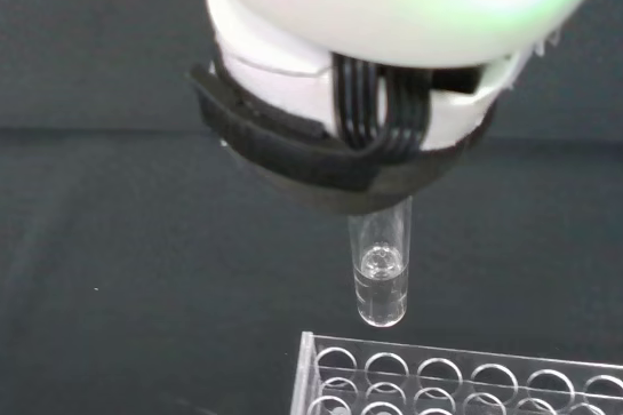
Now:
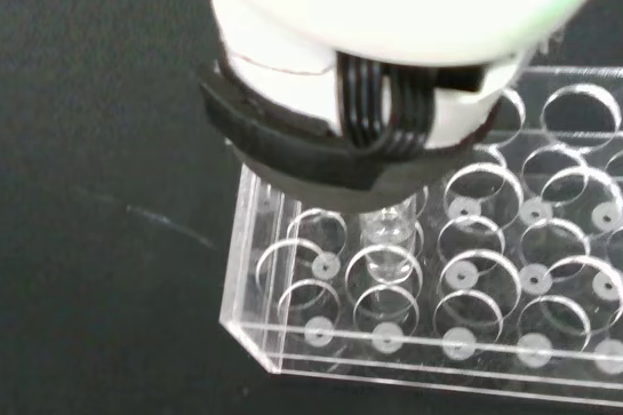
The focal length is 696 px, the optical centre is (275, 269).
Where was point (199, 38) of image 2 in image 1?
[250, 290]
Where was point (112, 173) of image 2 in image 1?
[185, 382]
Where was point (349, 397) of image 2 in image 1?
out of view
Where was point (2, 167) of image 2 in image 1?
[106, 373]
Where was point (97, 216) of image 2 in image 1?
[173, 413]
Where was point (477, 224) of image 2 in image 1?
out of view
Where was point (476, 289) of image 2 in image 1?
out of view
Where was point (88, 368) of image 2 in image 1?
out of view
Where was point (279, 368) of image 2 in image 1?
out of view
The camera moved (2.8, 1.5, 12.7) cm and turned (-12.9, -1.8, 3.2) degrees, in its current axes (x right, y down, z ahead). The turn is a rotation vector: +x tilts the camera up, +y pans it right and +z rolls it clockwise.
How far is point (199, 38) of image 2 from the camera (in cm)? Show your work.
Match in image 1: (250, 290)
Lens distortion: small
With the camera's turn undone = (250, 290) rotated by (12.9, 1.8, -3.2) degrees = (268, 132)
Disparity in y = 132 - 38 = 94 px
Pixels from centre = 132 - 269 = -137 px
Depth = (focal length * move down - pixels from centre * move ahead) / disparity = (696 * 1.5 - (-137) * 12.7) / 94 = (1044 - (-1739.9)) / 94 = 2783.9 / 94 = 29.6 cm
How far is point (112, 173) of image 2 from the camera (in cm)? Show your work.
Match in image 1: (185, 382)
Lens distortion: small
With the camera's turn undone = (185, 382) rotated by (12.9, 1.8, -3.2) degrees = (210, 228)
Disparity in x = 210 - 112 = 98 px
Pixels from centre = 210 - 275 = -65 px
Depth = (focal length * move right - pixels from centre * move ahead) / disparity = (696 * 2.8 - (-65) * 12.7) / 98 = (1948.8 - (-825.5)) / 98 = 2774.3 / 98 = 28.3 cm
